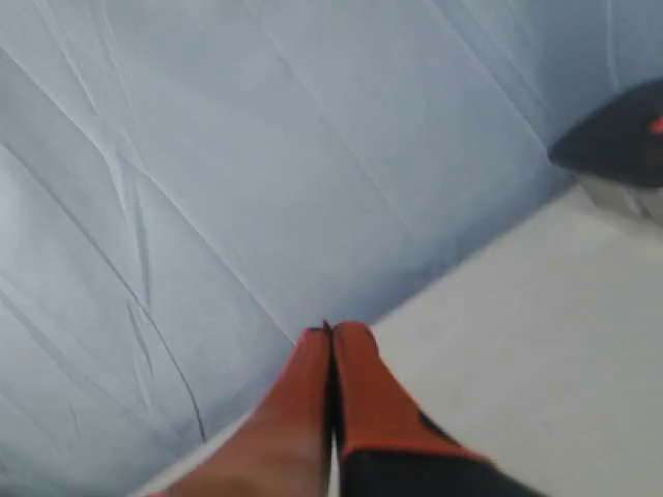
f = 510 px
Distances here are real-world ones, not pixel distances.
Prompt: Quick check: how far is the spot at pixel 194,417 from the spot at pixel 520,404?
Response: That's roughly 551 millimeters.

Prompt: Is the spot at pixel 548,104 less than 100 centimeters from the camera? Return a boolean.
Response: true

